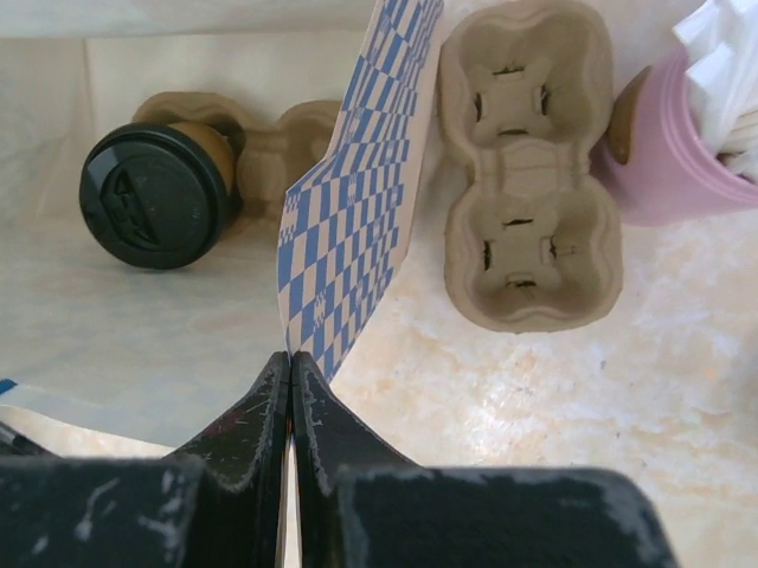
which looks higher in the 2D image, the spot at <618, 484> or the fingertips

In the 2D image, the fingertips appear higher than the spot at <618, 484>.

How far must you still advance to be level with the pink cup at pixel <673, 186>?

14.2 cm more.

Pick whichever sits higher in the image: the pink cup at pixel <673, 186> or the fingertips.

The pink cup at pixel <673, 186> is higher in the image.

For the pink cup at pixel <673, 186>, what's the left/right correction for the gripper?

That's 20.7 cm to the right.

